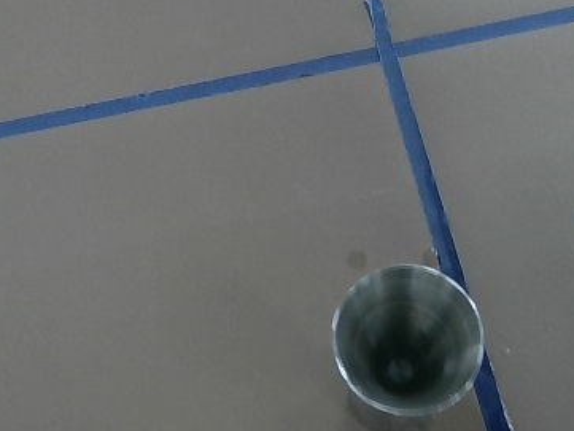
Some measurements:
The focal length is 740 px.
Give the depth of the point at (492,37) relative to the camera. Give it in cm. 40.4 cm
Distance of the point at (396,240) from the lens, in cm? 36.6 cm
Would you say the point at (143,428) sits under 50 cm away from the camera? yes
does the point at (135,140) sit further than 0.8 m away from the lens no
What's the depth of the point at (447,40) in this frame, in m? 0.405 m
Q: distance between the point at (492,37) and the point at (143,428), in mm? 272 mm
